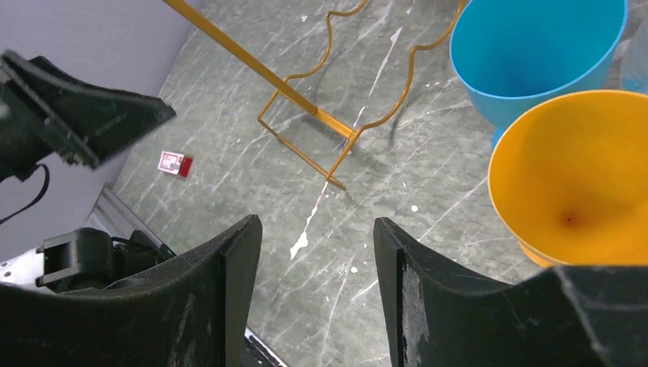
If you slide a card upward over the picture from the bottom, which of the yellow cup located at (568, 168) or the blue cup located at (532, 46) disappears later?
the blue cup
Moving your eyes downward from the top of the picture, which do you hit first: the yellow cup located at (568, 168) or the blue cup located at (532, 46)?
the blue cup
